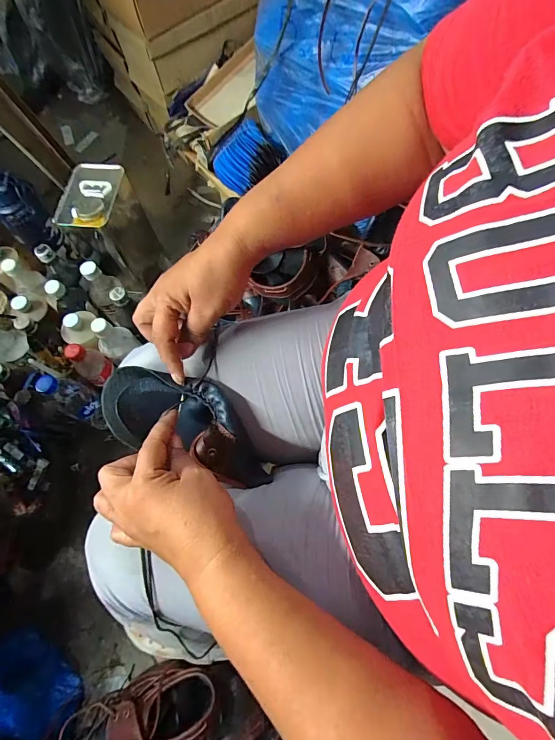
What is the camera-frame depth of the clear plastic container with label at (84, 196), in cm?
75.5
